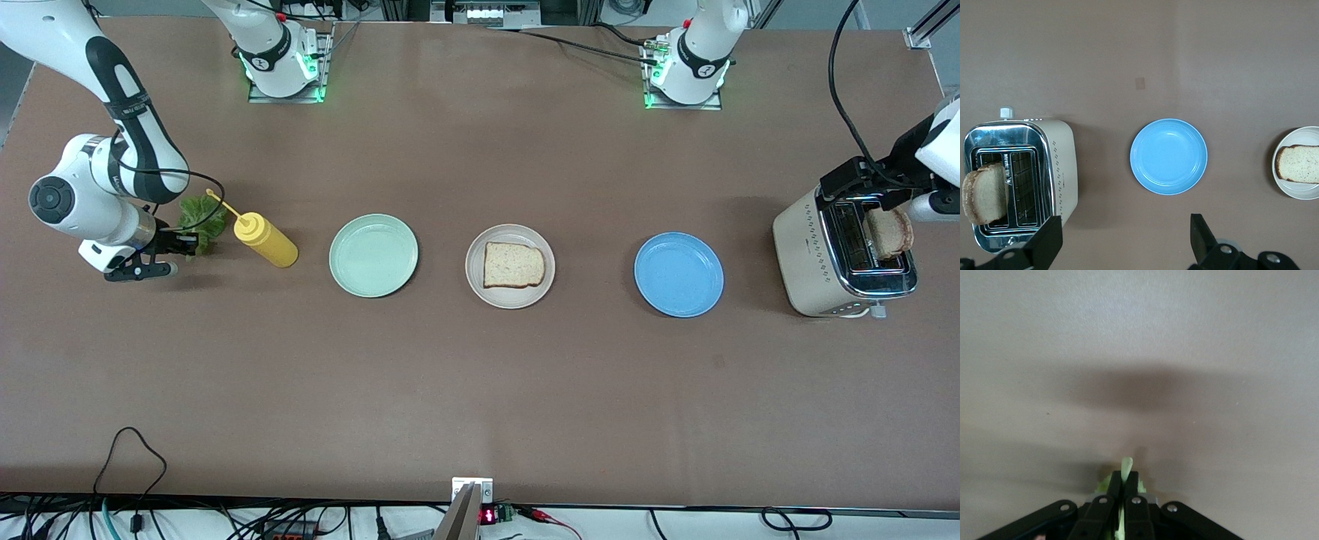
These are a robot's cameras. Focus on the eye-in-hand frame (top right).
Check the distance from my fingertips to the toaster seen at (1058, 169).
30.3 centimeters

